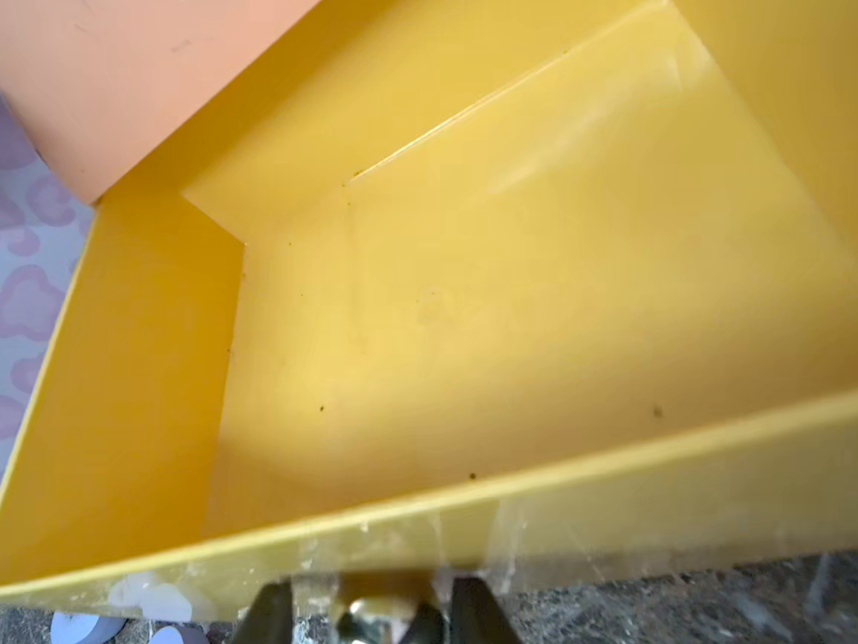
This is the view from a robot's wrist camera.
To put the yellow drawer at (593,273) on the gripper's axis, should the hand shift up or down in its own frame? Go up.
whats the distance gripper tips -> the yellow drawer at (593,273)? Distance from the fingertips to the yellow drawer at (593,273): 10.4 centimeters.
